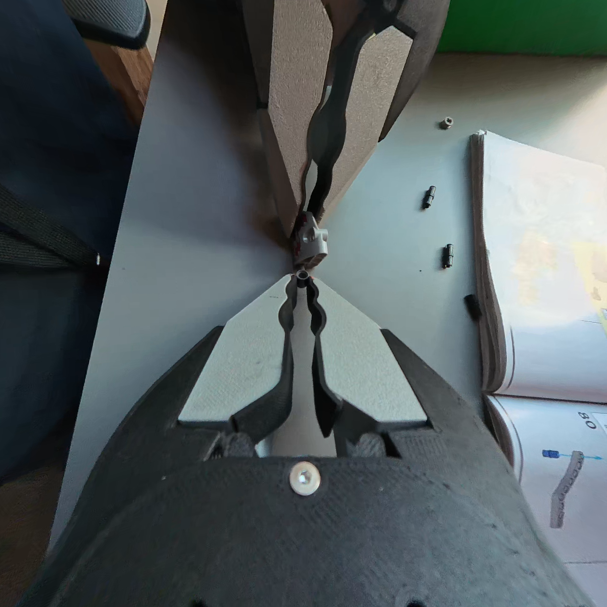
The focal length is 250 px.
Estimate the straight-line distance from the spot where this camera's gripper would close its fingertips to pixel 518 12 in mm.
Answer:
263

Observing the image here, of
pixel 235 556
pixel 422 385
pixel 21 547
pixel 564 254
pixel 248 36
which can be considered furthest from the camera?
pixel 21 547

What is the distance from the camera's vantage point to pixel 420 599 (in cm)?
3.7

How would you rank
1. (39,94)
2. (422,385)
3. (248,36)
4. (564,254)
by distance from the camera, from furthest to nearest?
1. (564,254)
2. (39,94)
3. (248,36)
4. (422,385)

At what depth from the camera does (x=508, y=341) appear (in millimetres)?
154

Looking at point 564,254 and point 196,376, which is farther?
point 564,254

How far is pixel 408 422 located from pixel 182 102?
0.22m

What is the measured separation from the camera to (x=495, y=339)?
0.16 meters

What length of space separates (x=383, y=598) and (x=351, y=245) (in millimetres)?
157

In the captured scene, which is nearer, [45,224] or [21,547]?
[45,224]

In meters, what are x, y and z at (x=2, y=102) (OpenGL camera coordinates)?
(-0.135, 0.090, -0.115)

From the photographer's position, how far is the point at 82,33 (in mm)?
272

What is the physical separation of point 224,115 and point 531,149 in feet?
0.79

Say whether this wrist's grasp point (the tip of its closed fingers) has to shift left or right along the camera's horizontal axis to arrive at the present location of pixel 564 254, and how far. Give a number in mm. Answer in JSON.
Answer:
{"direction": "right", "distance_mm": 194}

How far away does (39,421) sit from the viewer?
137 mm

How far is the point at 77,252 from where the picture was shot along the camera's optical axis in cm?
14.3

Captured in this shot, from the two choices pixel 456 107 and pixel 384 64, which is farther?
pixel 456 107

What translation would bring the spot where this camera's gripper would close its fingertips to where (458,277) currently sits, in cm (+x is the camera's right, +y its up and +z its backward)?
(10.9, 0.4, -2.5)

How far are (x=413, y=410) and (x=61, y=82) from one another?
0.748 feet

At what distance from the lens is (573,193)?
0.21 meters

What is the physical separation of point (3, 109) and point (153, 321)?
0.11 meters

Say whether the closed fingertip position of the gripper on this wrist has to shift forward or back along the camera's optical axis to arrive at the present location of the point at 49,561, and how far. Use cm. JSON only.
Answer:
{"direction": "back", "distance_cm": 11.0}

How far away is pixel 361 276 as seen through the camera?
167 mm

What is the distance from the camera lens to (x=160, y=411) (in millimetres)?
66

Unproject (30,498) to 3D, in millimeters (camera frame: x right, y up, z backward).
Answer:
(-753, -538, -703)

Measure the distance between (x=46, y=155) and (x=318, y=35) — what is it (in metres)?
0.15

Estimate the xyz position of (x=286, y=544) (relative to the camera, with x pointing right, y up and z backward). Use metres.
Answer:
(-0.003, -0.040, -0.042)
